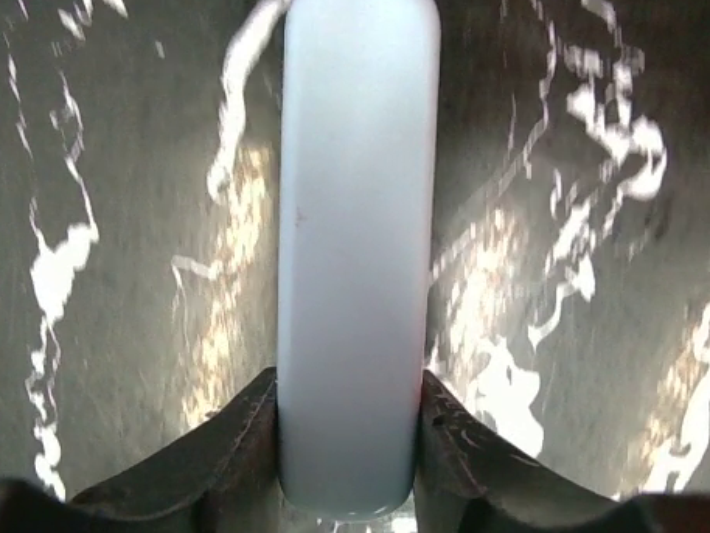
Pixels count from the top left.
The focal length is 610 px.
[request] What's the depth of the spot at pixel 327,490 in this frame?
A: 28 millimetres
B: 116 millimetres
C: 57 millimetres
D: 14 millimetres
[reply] B: 116 millimetres
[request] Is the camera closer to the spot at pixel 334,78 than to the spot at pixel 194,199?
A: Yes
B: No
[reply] A: Yes
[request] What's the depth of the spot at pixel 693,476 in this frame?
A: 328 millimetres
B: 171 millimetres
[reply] B: 171 millimetres
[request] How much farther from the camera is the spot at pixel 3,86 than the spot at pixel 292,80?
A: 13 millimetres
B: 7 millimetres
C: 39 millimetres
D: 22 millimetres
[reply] C: 39 millimetres
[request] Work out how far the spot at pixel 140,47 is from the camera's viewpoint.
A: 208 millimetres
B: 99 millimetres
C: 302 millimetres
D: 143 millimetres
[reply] D: 143 millimetres
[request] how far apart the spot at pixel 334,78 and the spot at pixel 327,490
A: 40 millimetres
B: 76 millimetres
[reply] B: 76 millimetres
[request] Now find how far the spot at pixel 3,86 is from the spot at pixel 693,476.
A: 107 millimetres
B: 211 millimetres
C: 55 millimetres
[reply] B: 211 millimetres
